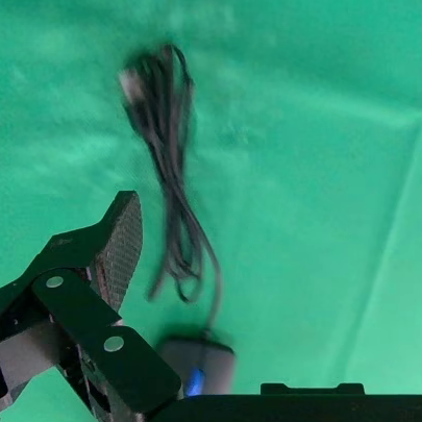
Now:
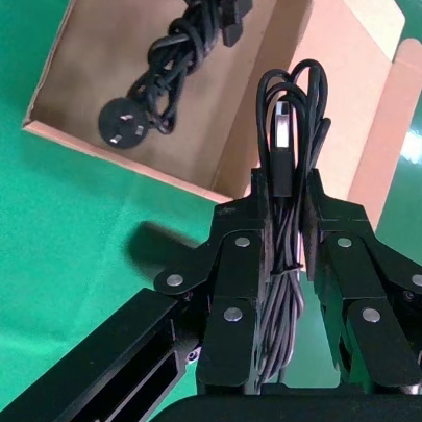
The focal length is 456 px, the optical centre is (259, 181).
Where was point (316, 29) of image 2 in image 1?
out of view
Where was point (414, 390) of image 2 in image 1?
on the gripper
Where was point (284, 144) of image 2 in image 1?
moved
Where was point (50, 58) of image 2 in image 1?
out of view
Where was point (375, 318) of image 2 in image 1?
on the gripper
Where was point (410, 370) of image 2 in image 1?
on the gripper
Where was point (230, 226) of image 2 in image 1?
on the gripper
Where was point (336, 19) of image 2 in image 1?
out of view
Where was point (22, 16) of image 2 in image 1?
out of view
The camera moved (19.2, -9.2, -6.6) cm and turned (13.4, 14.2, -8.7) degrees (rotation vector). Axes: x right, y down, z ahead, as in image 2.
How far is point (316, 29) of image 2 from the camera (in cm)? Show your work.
Match in image 1: out of view, so can't triangulate
Depth by eye ≈ 45.4 cm
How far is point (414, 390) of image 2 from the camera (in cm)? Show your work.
Match in image 1: it moves with the camera, so can't triangulate
Depth by eye ≈ 7.2 cm
